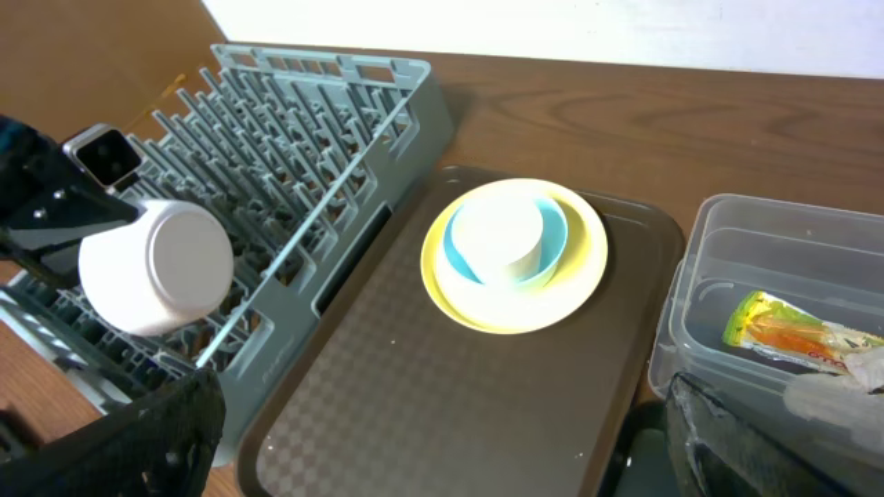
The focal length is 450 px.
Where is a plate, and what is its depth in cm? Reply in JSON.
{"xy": [492, 311], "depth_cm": 42.6}
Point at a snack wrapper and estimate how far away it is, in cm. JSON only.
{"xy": [771, 329], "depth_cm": 33.5}
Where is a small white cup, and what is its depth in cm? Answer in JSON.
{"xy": [155, 262], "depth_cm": 32.3}
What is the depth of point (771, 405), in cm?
31.1
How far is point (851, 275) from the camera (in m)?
0.338
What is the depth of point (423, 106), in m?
0.535
